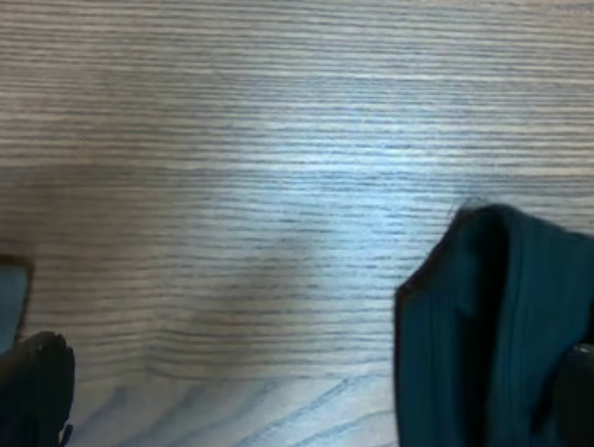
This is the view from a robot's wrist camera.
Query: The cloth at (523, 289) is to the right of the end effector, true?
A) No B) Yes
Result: B)
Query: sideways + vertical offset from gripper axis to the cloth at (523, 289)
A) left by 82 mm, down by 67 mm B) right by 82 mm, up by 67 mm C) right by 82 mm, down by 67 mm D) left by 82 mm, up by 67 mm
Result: C)
